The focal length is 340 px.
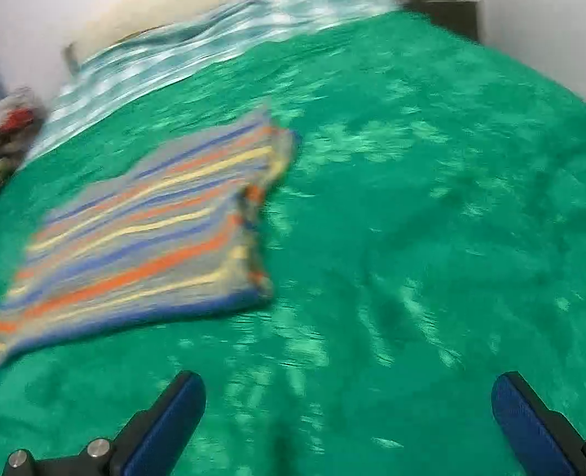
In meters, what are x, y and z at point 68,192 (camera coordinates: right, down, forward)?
(-0.420, -0.094, 0.517)

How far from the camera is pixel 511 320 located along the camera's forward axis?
0.131 meters

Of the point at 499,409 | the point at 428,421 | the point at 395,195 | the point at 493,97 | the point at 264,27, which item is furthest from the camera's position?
the point at 264,27

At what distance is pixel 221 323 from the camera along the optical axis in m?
0.190

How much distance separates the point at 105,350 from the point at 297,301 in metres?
0.149

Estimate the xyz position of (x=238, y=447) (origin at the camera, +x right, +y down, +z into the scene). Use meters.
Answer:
(-0.029, 0.096, 0.135)

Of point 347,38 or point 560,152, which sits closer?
point 560,152

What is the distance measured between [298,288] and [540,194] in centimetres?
16.5

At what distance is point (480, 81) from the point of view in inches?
11.36

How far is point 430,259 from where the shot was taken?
0.171 metres

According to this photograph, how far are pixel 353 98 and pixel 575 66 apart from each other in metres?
1.132

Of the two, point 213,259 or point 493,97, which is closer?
point 213,259

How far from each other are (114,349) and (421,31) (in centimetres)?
71.4

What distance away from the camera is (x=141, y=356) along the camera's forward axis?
192mm

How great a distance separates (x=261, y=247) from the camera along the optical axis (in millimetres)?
225

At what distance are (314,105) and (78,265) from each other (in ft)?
1.017

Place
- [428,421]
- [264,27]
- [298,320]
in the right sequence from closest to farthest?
[428,421] < [298,320] < [264,27]

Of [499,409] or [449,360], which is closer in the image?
[499,409]

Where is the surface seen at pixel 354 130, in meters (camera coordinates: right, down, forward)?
(0.054, -0.100, 0.294)

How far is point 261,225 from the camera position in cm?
24.2

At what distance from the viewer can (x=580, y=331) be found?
111 millimetres

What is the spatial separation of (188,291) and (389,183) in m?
0.152

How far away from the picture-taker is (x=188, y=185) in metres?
0.318
